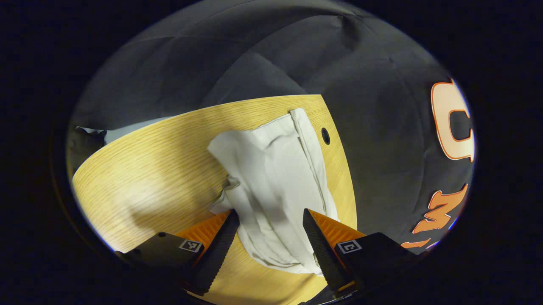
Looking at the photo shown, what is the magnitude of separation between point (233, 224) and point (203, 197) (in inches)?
1.81

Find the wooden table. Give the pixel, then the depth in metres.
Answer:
[161,169], 0.104 metres

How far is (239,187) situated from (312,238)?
98 mm

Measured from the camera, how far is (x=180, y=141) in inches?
4.90

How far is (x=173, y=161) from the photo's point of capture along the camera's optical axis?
11.5cm

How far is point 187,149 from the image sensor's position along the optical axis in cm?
12.9

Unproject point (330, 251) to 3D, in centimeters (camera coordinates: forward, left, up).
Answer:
(6.0, -3.8, -7.0)

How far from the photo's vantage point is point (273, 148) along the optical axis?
0.203 meters

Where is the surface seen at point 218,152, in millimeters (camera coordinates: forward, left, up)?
(147, 60, 4)

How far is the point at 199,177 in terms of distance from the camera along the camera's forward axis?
0.131m

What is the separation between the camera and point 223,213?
0.406 feet

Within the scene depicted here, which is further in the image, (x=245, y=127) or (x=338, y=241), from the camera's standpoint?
(x=245, y=127)

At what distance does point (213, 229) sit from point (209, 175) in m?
0.071

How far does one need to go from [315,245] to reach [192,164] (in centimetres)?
14.9

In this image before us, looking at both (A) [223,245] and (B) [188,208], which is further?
(B) [188,208]

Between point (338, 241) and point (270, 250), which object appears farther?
point (270, 250)

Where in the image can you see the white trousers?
(271, 169)

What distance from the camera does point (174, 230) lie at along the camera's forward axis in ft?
0.305

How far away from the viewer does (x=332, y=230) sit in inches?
3.45
